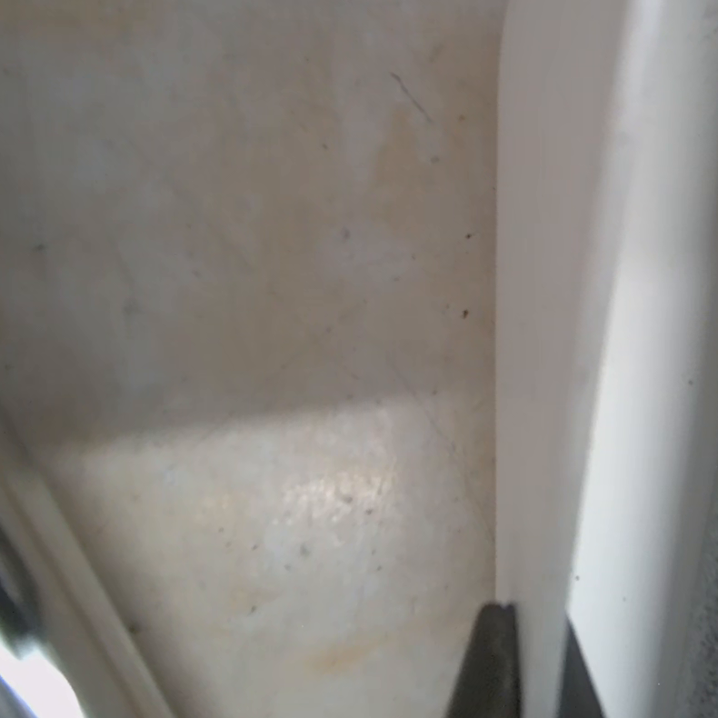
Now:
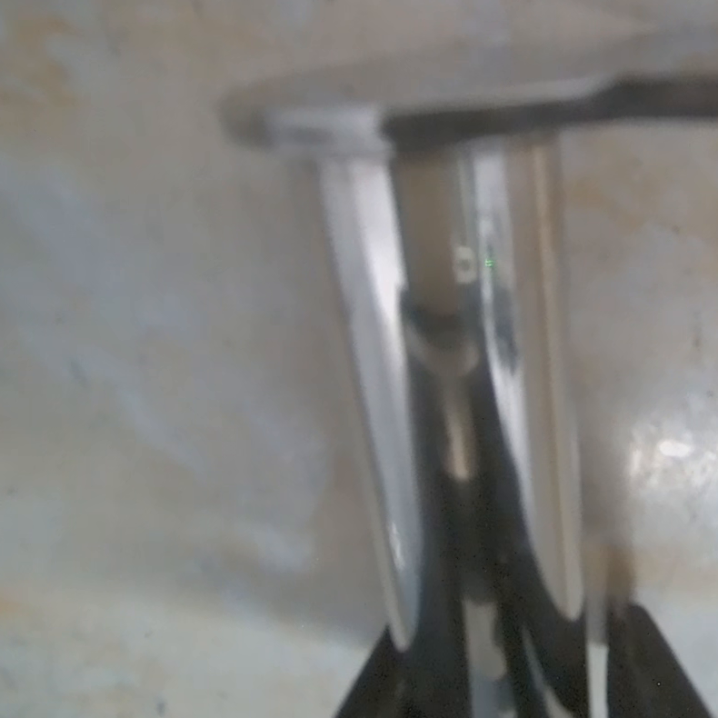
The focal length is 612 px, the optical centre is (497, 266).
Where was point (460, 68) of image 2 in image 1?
out of view
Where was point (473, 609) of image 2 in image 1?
moved
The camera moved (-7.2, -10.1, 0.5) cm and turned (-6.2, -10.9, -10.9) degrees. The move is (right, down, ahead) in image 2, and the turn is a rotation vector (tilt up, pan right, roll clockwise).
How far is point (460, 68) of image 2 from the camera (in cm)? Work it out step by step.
Match in image 1: out of view, so can't triangulate
Estimated depth ≈ 6.3 cm
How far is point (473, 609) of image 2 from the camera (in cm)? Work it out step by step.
Match in image 1: it moved, so can't triangulate
Estimated depth ≈ 8.0 cm
